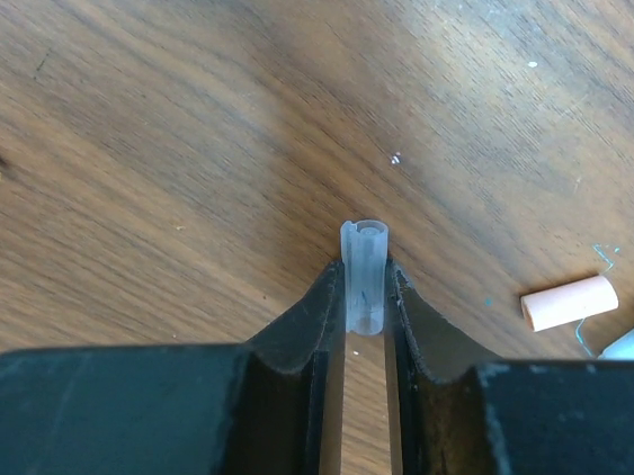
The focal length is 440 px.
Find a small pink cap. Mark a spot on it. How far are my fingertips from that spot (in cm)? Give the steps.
Where the fingertips would meet: at (365, 271), depth ≈ 14.9 cm
Small pink cap: at (571, 302), depth ≈ 15.3 cm
Forward = object depth − fingertip depth = 15.3 − 14.9 = 0.4 cm
Right of the fingertips ≈ 7.1 cm
Down from the fingertips ≈ 1.1 cm
Straight-line distance = √(forward² + right² + down²) = √(0.4² + 7.1² + 1.1²) = 7.2 cm
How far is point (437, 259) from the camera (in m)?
0.151
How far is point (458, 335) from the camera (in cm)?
8.5
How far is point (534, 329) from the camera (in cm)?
15.4
